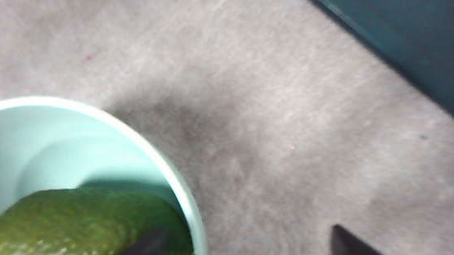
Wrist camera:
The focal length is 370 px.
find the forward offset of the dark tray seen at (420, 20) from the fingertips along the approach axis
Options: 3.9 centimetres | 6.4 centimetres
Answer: 6.4 centimetres
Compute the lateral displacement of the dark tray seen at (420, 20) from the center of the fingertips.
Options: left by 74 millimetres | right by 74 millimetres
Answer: right by 74 millimetres
